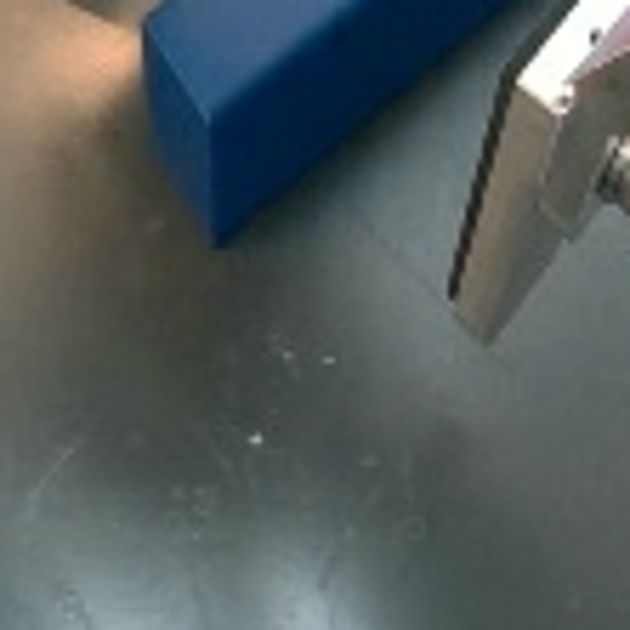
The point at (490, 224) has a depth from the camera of 5.0 in.
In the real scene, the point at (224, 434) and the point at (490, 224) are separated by 2.2 in, point to point.
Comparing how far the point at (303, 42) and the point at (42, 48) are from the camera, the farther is the point at (42, 48).
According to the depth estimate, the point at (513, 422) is 6.3 in from the camera.
